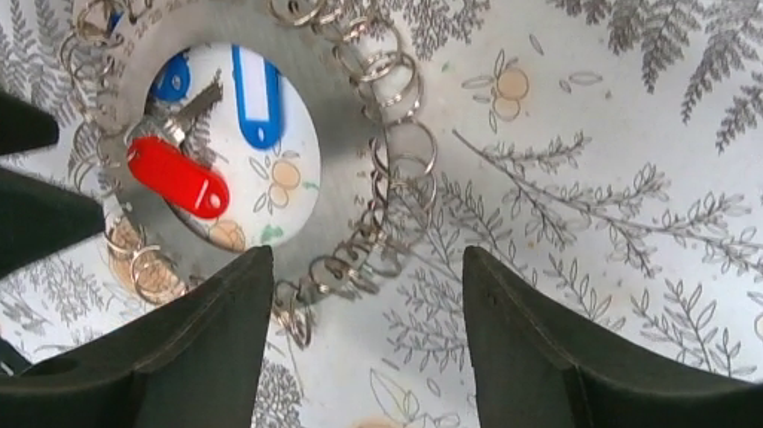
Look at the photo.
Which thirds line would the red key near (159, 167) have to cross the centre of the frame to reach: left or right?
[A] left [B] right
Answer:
B
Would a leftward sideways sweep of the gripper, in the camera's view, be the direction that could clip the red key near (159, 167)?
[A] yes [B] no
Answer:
A
